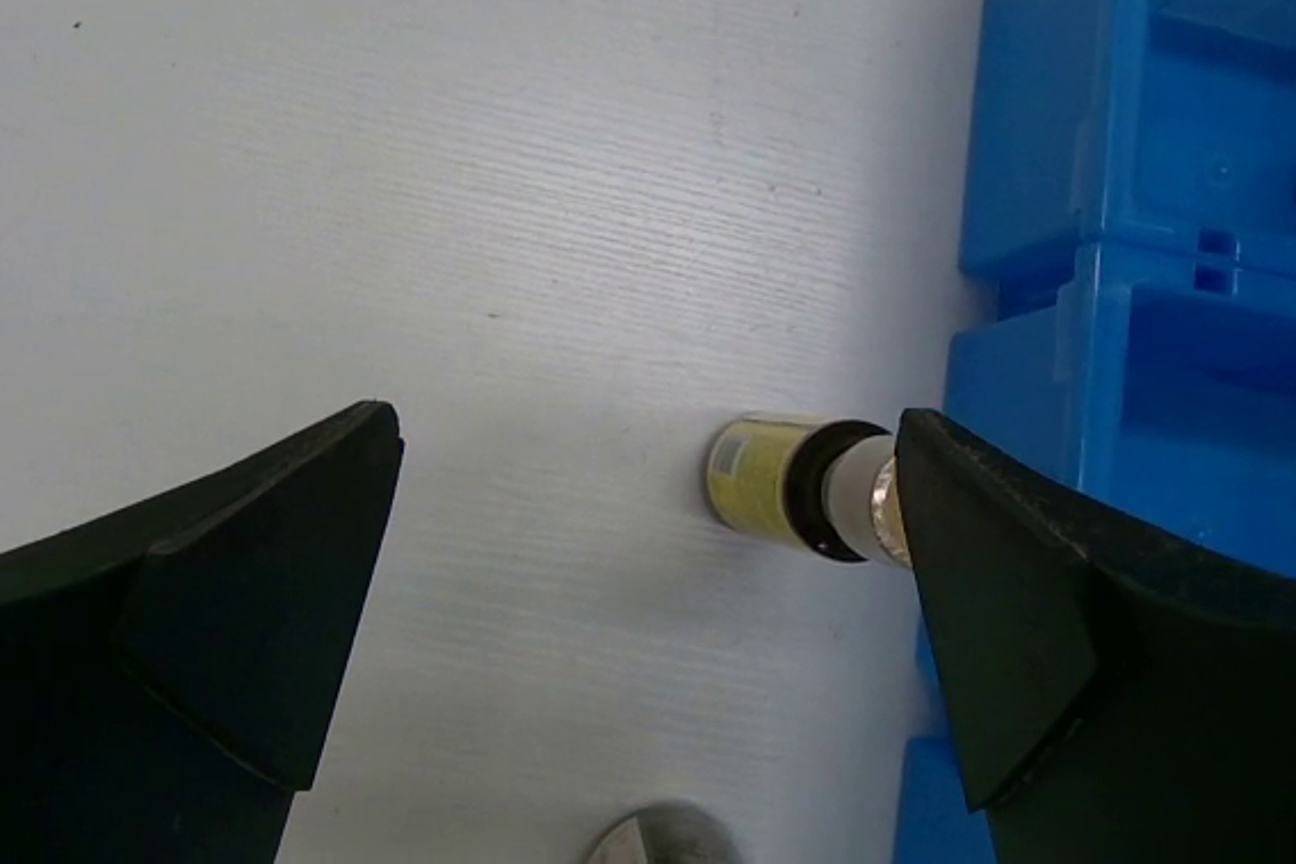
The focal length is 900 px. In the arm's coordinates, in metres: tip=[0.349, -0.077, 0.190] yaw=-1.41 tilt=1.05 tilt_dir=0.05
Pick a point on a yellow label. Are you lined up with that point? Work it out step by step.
Yellow label: at (749, 454)
Where the gripper would land if lowered straight down: (569, 449)
Offset right in the picture ≈ 0.051 m
Offset up in the picture ≈ -0.002 m
Picture right, in the arm's axes = (cos(yaw), sin(yaw)) = (cos(-1.41), sin(-1.41)) = (0.160, -0.987)
Picture up, in the arm's axes = (-sin(yaw), cos(yaw)) = (0.987, 0.160)
Move = offset right × picture right + offset up × picture up = 0.051 × (0.160, -0.987) + (-0.002) × (0.987, 0.160) = (0.006, -0.051) m
Goal = tip + move = (0.349, -0.077) + (0.006, -0.051) = (0.355, -0.128) m
Length of the move = √(0.006² + (-0.051)²) = 0.051 m
Lined up (within 0.02 m)? 0.051 ≥ 0.02, so no
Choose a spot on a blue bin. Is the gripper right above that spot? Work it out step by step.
Blue bin: at (1205, 21)
Where the gripper would land if lowered straight down: (569, 449)
Offset right in the picture ≈ 0.262 m
Offset up in the picture ≈ 0.179 m
Picture right, in the arm's axes = (cos(yaw), sin(yaw)) = (cos(-1.41), sin(-1.41)) = (0.160, -0.987)
Picture up, in the arm's axes = (-sin(yaw), cos(yaw)) = (0.987, 0.160)
Move = offset right × picture right + offset up × picture up = 0.262 × (0.160, -0.987) + 0.179 × (0.987, 0.160) = (0.219, -0.230) m
Goal = tip + move = (0.349, -0.077) + (0.219, -0.230) = (0.568, -0.307) m
Length of the move = √(0.219² + (-0.230)²) = 0.318 m
Lined up (within 0.02 m)? 0.318 ≥ 0.02, so no
